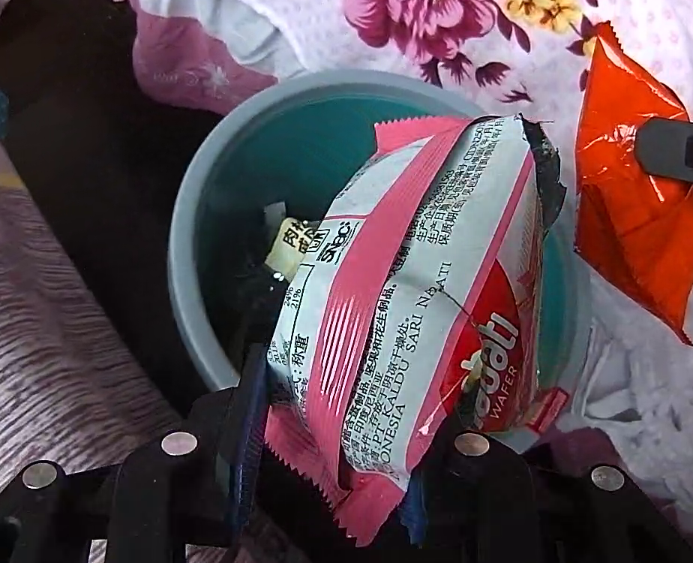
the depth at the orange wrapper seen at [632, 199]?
12.7 centimeters
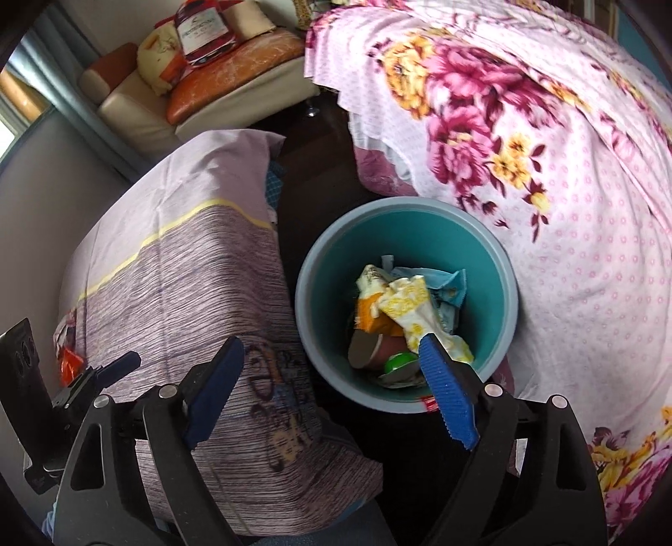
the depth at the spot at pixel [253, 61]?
73.6 centimeters
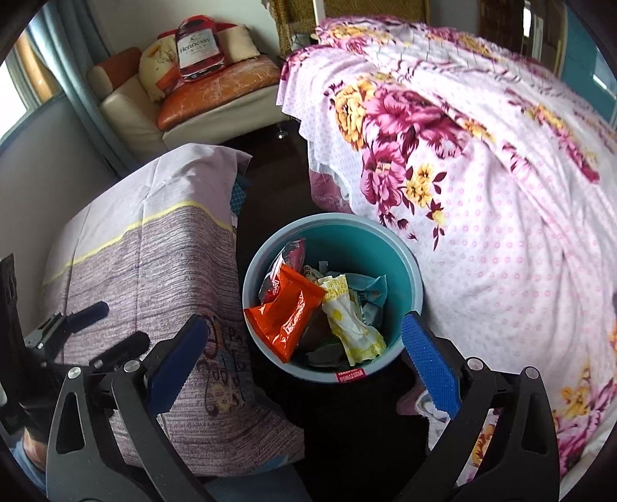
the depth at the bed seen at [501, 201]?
16.9 centimeters
